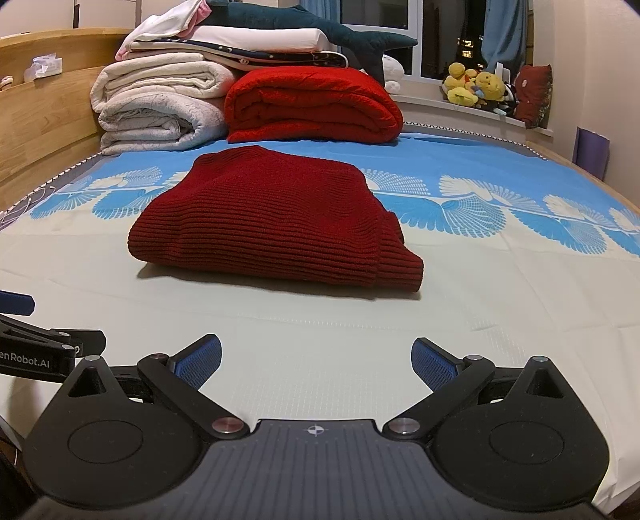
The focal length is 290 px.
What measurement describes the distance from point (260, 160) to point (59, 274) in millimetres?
361

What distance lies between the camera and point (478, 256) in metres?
0.37

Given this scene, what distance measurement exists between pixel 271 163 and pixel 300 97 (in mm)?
567

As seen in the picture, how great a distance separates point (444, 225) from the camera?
443 mm

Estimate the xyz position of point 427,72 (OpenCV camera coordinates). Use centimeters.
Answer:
(93.3, -158.4, 195.3)

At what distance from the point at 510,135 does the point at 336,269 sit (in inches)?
64.05

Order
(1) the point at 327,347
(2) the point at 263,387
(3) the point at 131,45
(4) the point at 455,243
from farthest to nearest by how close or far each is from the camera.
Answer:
(3) the point at 131,45 > (4) the point at 455,243 > (1) the point at 327,347 > (2) the point at 263,387

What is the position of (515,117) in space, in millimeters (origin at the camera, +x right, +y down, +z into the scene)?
(1162, -857, 1274)

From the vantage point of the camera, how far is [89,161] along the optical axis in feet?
3.08

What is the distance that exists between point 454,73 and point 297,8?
3.290 feet

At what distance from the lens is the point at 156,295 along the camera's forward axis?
304 millimetres

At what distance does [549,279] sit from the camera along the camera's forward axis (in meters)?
0.32

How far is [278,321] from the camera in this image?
0.28 metres

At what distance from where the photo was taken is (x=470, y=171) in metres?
0.72

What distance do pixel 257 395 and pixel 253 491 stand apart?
0.19 meters

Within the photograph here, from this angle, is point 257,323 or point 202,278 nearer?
point 257,323

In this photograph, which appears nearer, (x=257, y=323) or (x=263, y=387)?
(x=263, y=387)

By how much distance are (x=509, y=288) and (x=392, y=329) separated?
0.570 feet

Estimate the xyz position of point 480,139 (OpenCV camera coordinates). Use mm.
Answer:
(800, -607, 1178)

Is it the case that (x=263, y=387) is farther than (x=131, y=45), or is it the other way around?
(x=131, y=45)

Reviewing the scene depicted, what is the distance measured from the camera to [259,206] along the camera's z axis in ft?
1.03

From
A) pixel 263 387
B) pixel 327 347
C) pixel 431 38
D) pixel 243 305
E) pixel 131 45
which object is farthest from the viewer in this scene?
pixel 431 38

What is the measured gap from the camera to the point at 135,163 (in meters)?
0.81
